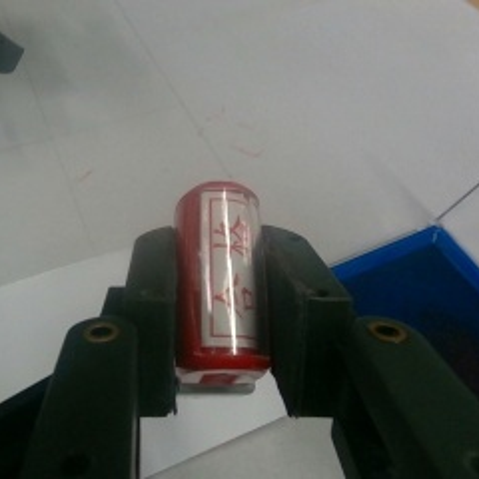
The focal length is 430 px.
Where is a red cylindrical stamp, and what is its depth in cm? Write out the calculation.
Location: (222, 278)
Endpoints: (223, 182), (223, 386)
Size in pixels = 386 - 182 = 204 px
True size ≈ 4.5 cm
Distance = focal length · true size / size in pixels = 430 · 4.5 / 204 = 9.5 cm
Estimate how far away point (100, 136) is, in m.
0.280
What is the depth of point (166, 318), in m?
0.077
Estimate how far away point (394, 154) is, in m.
0.275
